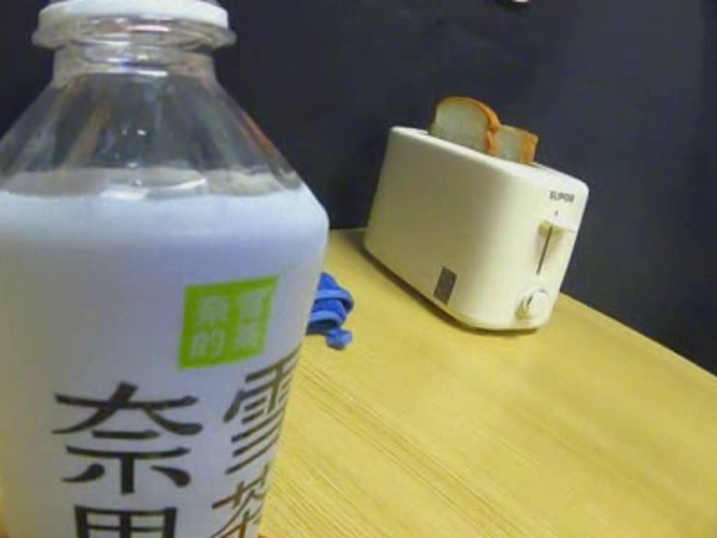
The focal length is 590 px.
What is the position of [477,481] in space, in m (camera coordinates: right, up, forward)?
(0.085, -0.144, 0.342)

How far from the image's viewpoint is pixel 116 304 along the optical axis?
64 millimetres

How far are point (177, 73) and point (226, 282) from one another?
40 millimetres

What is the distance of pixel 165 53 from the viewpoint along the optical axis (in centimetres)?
8.1

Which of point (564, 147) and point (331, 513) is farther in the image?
point (564, 147)

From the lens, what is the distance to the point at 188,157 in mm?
73

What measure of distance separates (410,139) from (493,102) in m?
0.33

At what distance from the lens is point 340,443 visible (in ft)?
1.12

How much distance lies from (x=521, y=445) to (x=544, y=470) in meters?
0.03

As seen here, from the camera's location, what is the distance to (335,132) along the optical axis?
0.71 meters

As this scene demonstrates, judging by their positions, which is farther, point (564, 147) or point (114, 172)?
point (564, 147)

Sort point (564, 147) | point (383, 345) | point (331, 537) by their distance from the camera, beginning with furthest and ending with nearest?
point (564, 147), point (383, 345), point (331, 537)

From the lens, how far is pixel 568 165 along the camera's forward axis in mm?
1068

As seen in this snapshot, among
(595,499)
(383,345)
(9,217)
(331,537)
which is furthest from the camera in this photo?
(383,345)

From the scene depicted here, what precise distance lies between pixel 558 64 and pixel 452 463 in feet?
3.06

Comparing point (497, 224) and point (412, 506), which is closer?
point (412, 506)

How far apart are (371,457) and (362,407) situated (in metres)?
0.06

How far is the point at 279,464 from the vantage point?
30.1 centimetres

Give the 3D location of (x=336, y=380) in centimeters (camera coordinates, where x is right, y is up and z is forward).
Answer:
(-1.4, -9.3, 42.7)

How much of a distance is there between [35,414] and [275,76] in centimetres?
59.8

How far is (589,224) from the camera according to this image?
107.7cm

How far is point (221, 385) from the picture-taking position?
7.5cm

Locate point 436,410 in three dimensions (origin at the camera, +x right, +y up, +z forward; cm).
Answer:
(6.4, -11.6, 42.4)
